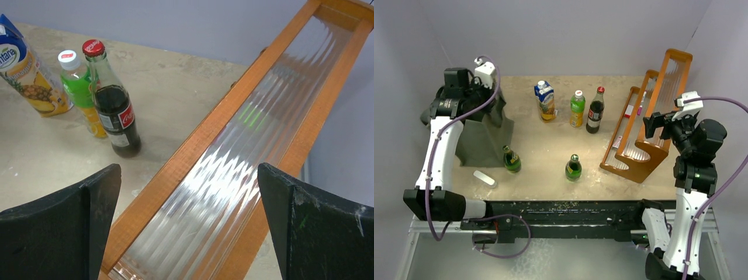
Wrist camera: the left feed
Distance from camera: which is greater, the carton at (29, 76) or the orange rack at (245, 146)?
The carton.
Guess how far the surface at (204, 32) is from the lens.
642 millimeters.
Between the orange rack at (245, 146) and the carton at (29, 76), what's the distance?
449 millimeters.
is the surface at (127, 138) further away than 1000 millimeters from cam
Return a boolean.
False
How far from the camera would you say the surface at (76, 79) is?
390 millimeters.
What's nearer the camera in this picture, the surface at (79, 44) or the surface at (162, 110)?
The surface at (162, 110).
Is the separation between the surface at (125, 140) and the camera under 250 millimeters? Return a boolean.
False
